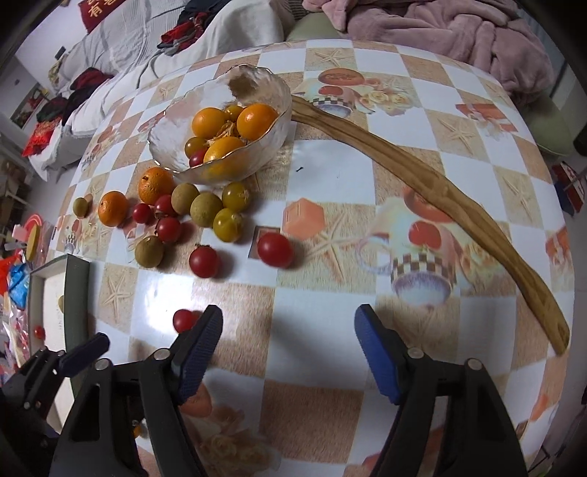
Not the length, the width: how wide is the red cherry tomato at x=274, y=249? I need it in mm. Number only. 24
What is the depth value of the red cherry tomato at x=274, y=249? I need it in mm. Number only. 138
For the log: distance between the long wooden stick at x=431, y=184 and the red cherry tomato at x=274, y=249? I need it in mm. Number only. 126
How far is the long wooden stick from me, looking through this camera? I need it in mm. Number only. 140
